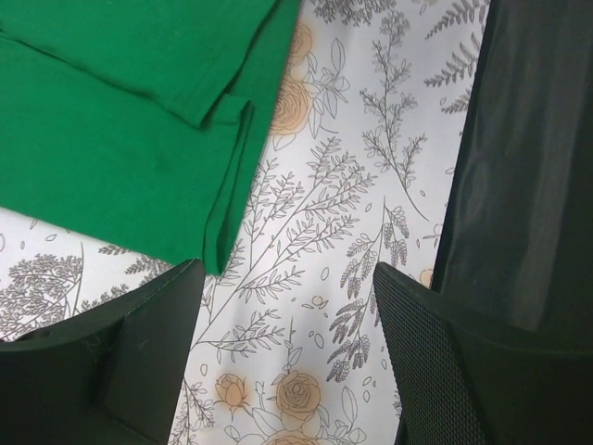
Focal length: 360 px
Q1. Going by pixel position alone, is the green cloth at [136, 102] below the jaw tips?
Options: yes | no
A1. no

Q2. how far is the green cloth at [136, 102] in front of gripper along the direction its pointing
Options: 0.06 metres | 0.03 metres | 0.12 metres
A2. 0.12 metres

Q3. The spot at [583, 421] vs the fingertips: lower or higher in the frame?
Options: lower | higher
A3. lower

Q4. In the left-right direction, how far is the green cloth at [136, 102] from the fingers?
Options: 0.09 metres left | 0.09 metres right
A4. 0.09 metres left

